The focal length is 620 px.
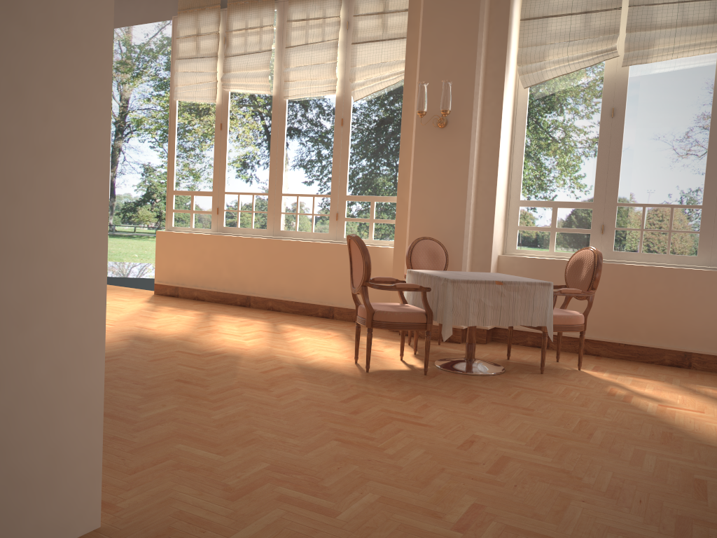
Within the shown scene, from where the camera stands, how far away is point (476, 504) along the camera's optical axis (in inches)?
88.3

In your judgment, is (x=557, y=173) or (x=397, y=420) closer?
(x=397, y=420)

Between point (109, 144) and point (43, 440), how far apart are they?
0.87 metres

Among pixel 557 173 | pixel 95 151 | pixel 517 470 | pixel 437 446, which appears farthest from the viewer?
pixel 557 173

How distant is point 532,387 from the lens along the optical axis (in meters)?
4.07

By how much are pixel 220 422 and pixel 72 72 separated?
1.81 m

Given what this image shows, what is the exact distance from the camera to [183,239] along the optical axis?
24.7 ft

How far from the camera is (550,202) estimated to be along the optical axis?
5.59 meters

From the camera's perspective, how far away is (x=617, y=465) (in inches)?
107

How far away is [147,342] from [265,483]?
2783 millimetres

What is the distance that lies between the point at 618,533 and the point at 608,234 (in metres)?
3.73

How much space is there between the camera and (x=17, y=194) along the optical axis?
160 centimetres

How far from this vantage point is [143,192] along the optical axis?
43.3 feet

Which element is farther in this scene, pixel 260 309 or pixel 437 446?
pixel 260 309

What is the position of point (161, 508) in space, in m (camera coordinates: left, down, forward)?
(0.66, 0.77, 2.07)

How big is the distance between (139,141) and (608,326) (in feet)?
35.6

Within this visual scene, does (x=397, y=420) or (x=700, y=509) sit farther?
(x=397, y=420)

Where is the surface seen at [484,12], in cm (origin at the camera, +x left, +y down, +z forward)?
(-108, -226, 533)

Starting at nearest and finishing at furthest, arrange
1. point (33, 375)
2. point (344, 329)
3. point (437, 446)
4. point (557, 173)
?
point (33, 375)
point (437, 446)
point (557, 173)
point (344, 329)

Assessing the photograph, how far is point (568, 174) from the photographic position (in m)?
5.51

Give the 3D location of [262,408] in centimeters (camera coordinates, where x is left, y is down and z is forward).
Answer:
(51, 69, 327)

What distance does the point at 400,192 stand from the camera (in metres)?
5.91

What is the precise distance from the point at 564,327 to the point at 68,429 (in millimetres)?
3555
